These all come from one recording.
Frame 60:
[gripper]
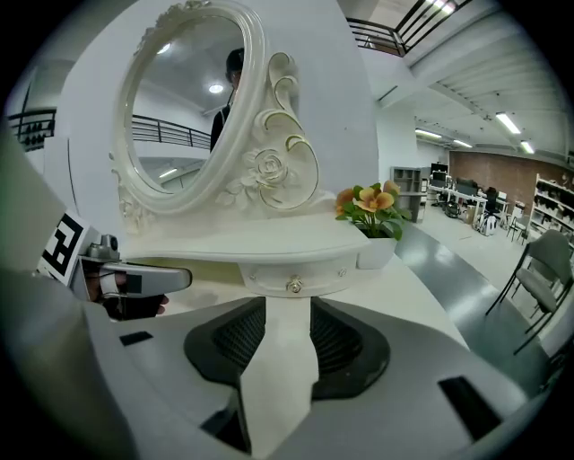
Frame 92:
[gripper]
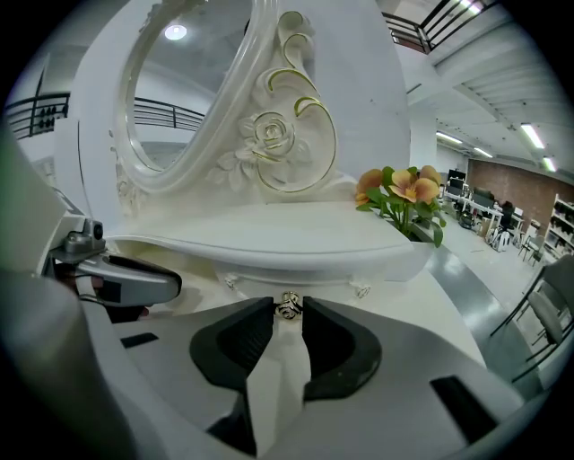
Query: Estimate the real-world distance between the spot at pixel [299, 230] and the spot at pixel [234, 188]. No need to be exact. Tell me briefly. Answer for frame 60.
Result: I'd say 0.16m.
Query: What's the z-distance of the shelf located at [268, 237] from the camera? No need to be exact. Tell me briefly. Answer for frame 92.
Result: Somewhere near 0.11m.
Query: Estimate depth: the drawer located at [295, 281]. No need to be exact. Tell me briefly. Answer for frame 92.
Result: Roughly 0.10m.
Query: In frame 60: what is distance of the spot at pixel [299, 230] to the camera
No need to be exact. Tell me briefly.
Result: Maybe 0.20m.
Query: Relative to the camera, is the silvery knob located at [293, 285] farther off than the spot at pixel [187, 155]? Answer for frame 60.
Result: Nope
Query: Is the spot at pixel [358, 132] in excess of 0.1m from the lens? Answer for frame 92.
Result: Yep
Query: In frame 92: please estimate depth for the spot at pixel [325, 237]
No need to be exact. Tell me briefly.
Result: 0.10m or so.
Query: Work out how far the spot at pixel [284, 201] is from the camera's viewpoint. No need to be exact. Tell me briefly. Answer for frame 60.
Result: The depth is 0.25m.
